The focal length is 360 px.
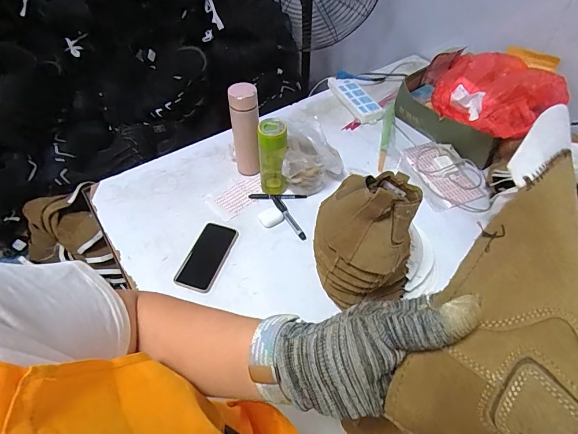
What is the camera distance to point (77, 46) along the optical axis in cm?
161.3

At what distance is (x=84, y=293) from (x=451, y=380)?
27.8 cm

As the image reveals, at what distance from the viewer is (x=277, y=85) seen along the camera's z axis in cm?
198.6

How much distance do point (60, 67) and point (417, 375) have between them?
1916 mm

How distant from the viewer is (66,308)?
26.3 cm

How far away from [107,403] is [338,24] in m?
1.559

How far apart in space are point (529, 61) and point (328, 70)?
810mm

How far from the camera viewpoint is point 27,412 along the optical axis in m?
0.174

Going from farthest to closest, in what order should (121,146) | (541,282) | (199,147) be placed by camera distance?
(121,146) > (199,147) > (541,282)

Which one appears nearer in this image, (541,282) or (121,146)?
(541,282)

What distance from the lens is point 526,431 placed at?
19.8 cm

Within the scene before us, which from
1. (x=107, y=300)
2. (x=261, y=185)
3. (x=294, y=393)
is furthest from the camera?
(x=261, y=185)

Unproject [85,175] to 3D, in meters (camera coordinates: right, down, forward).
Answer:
(-0.896, -0.184, 1.588)

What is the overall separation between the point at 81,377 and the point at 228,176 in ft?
2.582

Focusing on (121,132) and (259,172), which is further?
(121,132)

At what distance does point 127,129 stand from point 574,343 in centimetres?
169.7

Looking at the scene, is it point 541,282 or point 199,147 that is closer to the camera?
point 541,282

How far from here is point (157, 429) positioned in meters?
0.231

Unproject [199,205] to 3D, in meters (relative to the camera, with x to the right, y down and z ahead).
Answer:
(-0.221, -0.028, 0.886)

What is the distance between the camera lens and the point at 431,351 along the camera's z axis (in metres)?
0.234

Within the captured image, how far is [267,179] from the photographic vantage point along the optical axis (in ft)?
3.040

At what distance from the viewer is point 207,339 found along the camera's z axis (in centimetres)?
30.6

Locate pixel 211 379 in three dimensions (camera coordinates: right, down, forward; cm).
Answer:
(-6.4, 13.4, 29.8)
